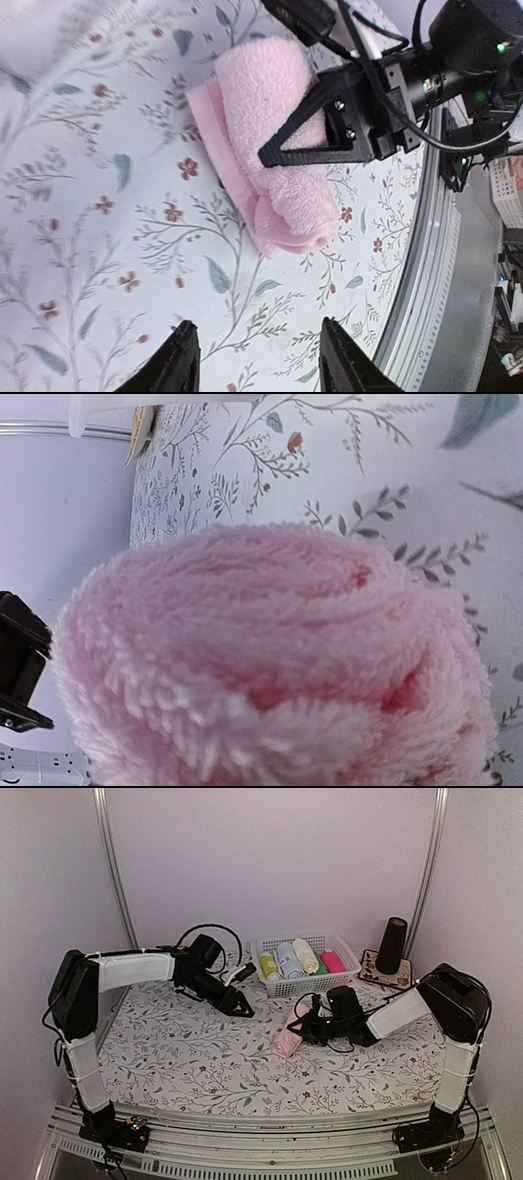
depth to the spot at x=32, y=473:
19.3in.
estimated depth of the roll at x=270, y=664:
1.9in.
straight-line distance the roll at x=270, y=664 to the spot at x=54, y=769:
22.5in.
